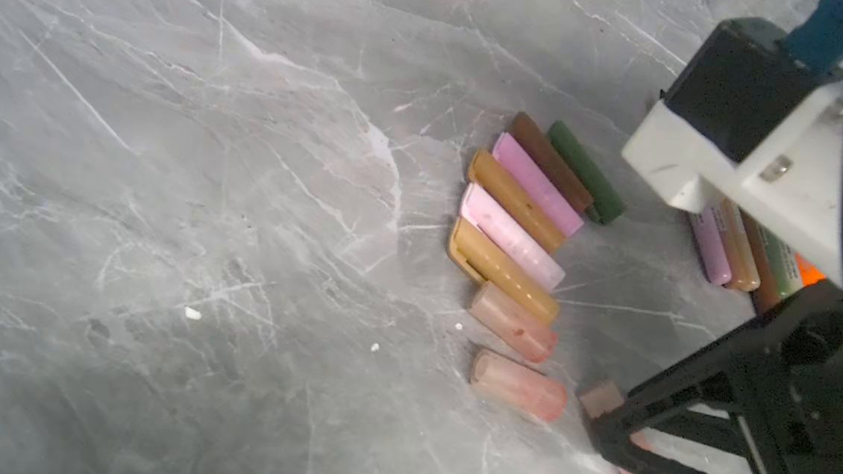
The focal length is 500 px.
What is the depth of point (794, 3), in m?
0.45
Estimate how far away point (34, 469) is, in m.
0.15
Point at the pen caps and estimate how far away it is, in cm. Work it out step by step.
Pixel: (517, 239)
Edge pixels: (463, 193), (557, 287)
Span in pixels = sqrt((557 - 463)^2 + (287 - 193)^2) = 133 px
Real span: about 5.8 cm
Depth = focal length * real span / span in pixels = 500 * 5.8 / 133 = 21.8 cm
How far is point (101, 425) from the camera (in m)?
0.16
